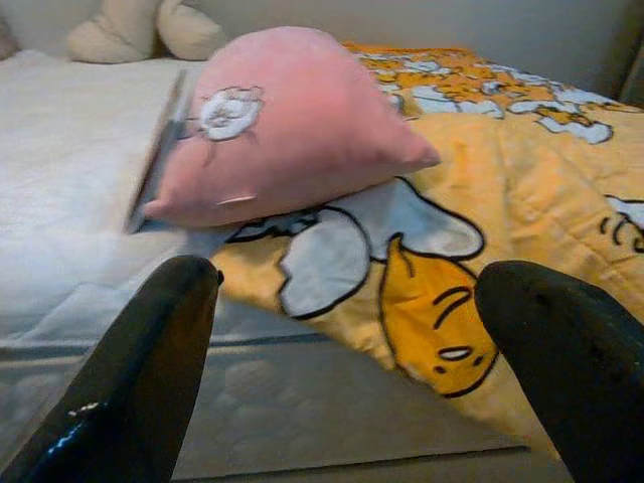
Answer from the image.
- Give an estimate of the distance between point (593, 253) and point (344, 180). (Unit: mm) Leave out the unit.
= 256
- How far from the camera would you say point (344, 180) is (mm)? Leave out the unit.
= 389
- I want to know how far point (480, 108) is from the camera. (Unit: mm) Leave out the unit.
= 804
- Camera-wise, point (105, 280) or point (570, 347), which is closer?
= point (570, 347)
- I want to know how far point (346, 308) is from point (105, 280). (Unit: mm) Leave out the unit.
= 243
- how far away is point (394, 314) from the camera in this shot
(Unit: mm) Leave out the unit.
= 406
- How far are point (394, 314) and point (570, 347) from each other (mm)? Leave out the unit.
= 342
